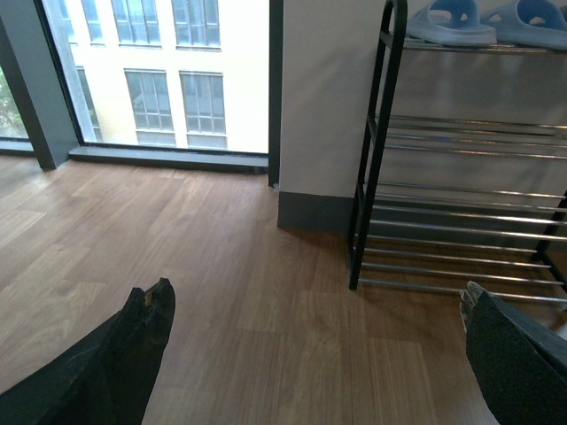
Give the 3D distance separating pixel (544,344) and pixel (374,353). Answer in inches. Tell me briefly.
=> Pixel (544,344) and pixel (374,353) sit about 25.8 inches from each other.
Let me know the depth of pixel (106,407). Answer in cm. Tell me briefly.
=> The depth of pixel (106,407) is 6.9 centimeters.
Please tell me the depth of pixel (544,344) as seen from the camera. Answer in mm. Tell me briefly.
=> The z-distance from the camera to pixel (544,344) is 72 millimeters.
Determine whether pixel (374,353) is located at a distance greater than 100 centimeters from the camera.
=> no
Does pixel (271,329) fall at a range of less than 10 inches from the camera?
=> no
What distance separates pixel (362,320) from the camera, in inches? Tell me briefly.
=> The distance between the lens and pixel (362,320) is 28.8 inches.
